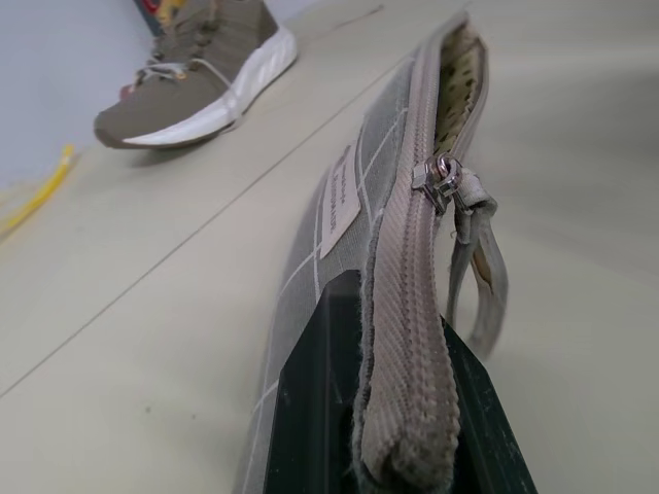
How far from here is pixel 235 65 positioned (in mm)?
424

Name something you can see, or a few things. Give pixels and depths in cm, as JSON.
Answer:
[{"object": "pouch", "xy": [349, 205], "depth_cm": 12.0}]

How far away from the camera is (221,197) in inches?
11.91

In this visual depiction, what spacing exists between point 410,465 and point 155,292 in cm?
21.9

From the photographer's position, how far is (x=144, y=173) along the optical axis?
0.400 metres

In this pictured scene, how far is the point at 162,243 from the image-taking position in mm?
281

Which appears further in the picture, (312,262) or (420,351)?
(312,262)

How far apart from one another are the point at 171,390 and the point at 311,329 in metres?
0.132

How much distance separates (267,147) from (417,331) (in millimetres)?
305

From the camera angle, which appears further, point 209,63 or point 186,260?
point 209,63

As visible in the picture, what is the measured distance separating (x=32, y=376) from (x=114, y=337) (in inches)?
1.99

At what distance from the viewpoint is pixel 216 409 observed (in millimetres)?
161

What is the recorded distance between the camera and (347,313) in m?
0.071

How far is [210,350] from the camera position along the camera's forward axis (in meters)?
0.188

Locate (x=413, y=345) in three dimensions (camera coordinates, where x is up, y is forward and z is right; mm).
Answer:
(-14, 61, 12)

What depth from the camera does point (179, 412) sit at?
0.167 metres

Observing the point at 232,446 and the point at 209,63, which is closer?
the point at 232,446

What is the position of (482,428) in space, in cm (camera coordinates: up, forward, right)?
(-2.6, 5.9, 2.2)
